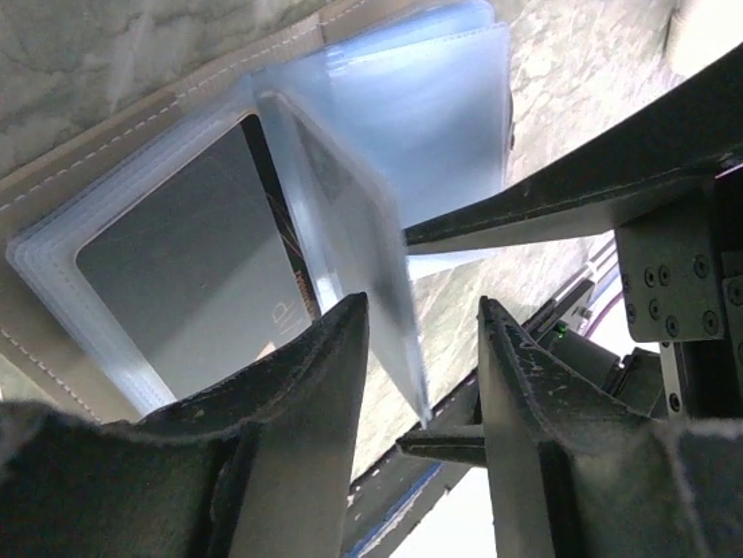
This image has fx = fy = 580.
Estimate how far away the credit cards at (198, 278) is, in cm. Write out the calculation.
Real size ≈ 4.9 cm
Edge pixels: (126, 330), (276, 223)
Size in pixels = sqrt((276 - 126)^2 + (330 - 223)^2) = 184 px
Depth = focal length * real size / size in pixels = 580 * 4.9 / 184 = 15.4 cm
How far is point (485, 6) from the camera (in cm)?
17.3
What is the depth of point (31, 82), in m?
0.108
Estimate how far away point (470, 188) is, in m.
0.199
